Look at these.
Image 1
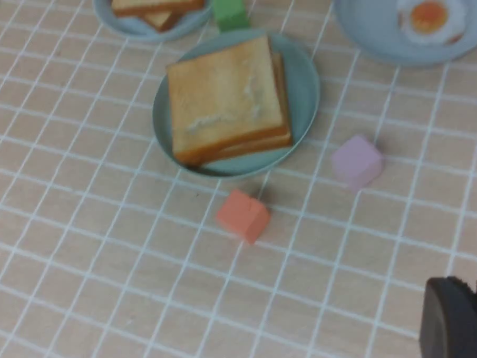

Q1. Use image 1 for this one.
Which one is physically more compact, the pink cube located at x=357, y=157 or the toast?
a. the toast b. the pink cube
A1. b

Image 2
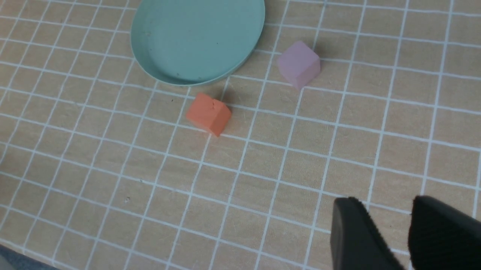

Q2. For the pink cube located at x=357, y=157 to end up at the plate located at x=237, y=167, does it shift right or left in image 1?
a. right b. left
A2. b

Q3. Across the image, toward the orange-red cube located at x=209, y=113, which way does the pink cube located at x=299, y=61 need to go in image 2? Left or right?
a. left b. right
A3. a

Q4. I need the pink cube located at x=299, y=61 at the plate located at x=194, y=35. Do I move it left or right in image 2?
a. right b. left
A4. b

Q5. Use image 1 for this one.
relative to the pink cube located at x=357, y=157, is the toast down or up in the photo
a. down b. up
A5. b

